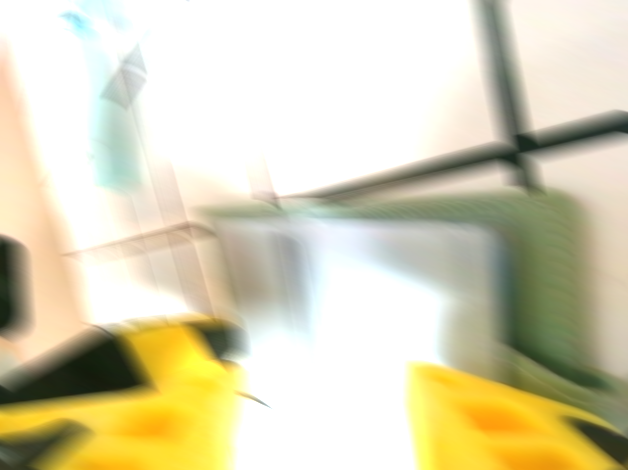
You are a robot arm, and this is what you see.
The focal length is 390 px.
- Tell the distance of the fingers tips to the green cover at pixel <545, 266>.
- 5.7 cm
